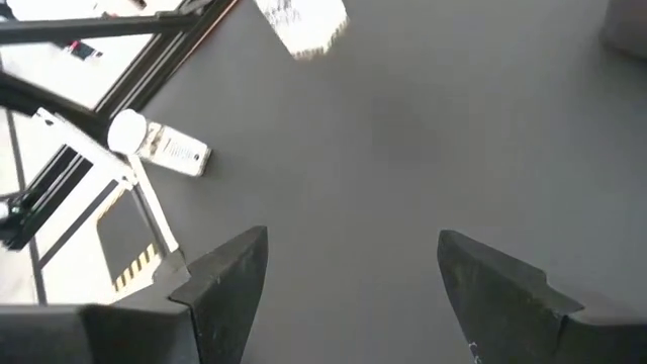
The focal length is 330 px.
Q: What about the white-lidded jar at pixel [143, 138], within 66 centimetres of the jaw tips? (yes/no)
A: yes
